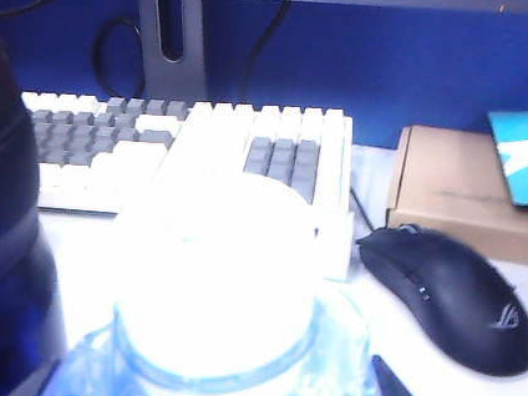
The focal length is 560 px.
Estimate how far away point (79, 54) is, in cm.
63.8
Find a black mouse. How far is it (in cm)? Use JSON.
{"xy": [468, 310], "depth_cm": 31.3}
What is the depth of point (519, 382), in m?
0.30
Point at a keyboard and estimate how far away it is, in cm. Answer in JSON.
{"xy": [103, 148], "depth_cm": 45.7}
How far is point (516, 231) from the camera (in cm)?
39.2
